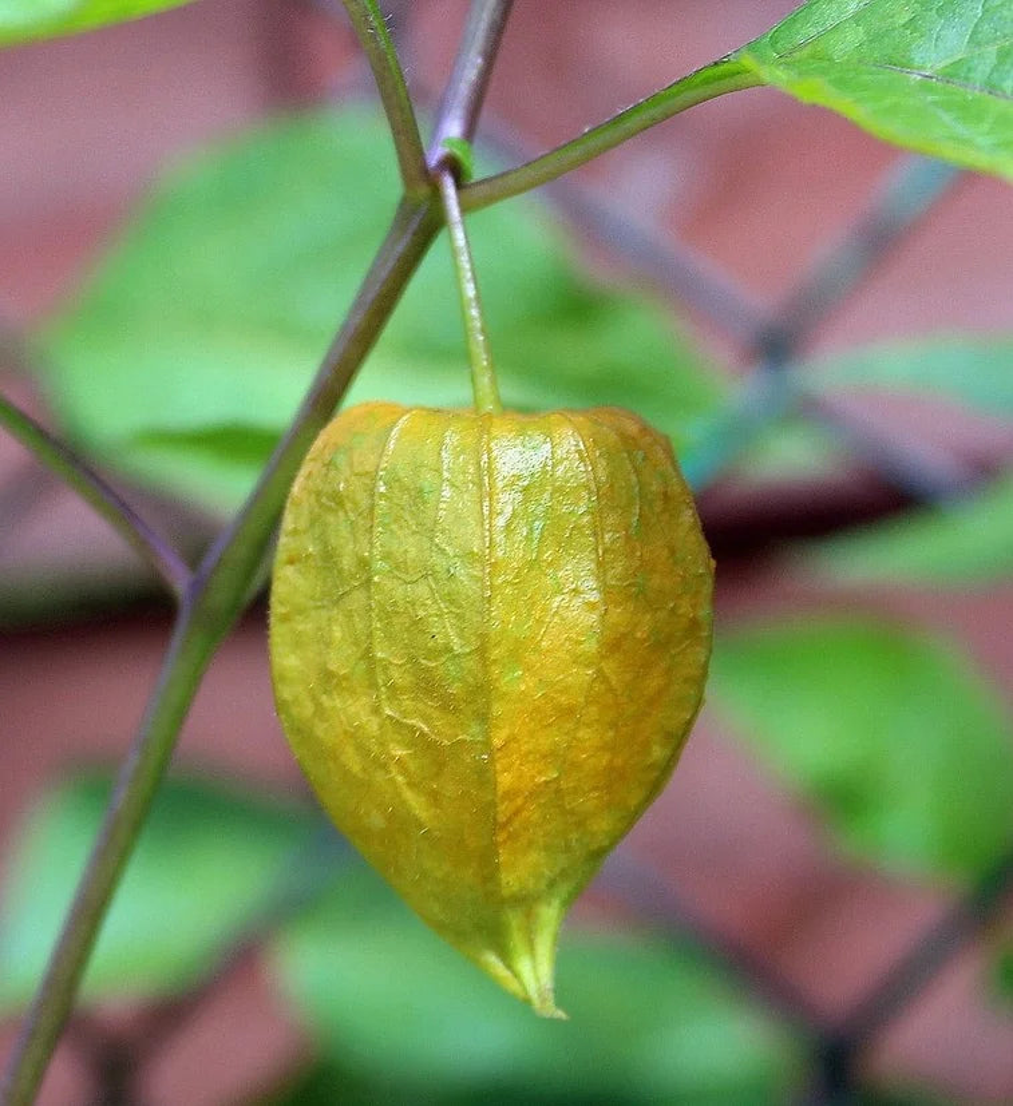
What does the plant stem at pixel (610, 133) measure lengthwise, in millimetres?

Around 24mm

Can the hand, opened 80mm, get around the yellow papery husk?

Yep

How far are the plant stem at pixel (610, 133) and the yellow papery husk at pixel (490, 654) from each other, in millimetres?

Around 41mm

